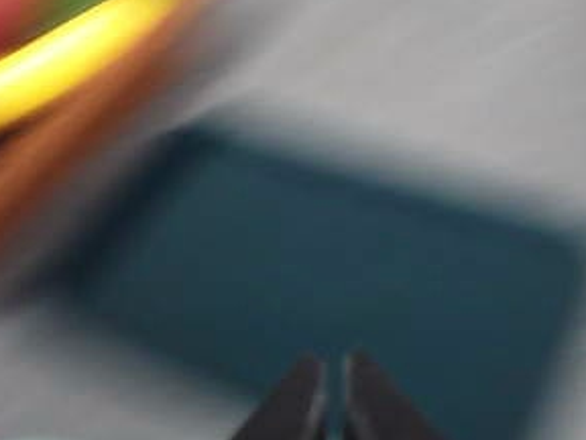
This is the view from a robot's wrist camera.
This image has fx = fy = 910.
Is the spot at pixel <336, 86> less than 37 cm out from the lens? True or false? false
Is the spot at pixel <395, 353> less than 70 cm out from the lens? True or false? true
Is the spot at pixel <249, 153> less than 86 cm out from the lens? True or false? true
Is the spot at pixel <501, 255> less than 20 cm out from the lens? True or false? false
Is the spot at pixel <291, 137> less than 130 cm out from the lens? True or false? true
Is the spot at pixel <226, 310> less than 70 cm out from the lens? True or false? true
